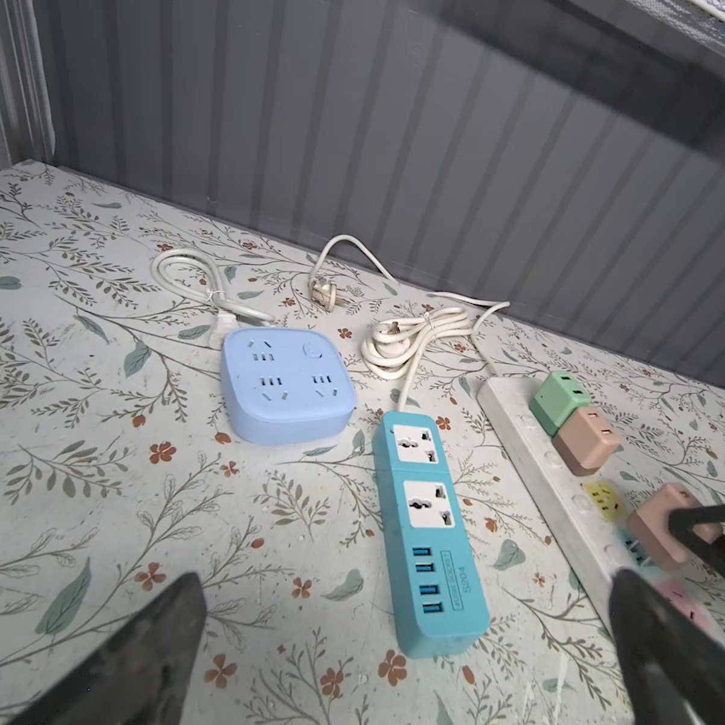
Question: How much is the width of the teal power strip? Reply in plain English.
Answer: About 5.5 centimeters across.

Question: Range to the green seated plug? Reply in plain English.
Answer: It's 37.8 centimeters away.

Question: From the camera, how far is the teal power strip? Reply in plain English.
Answer: The teal power strip sits about 24.9 centimeters away.

